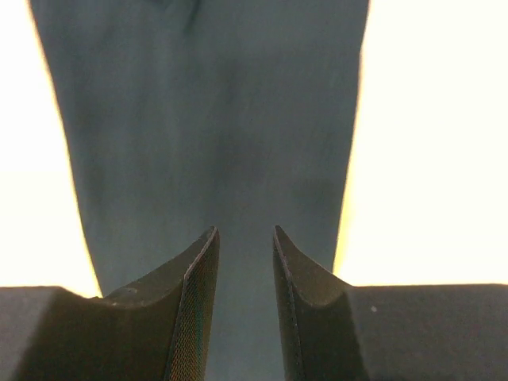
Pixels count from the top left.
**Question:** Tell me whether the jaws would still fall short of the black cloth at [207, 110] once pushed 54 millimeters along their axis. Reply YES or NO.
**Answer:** YES

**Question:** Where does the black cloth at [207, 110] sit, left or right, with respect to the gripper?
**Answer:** left

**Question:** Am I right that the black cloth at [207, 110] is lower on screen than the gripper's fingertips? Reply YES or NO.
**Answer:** NO

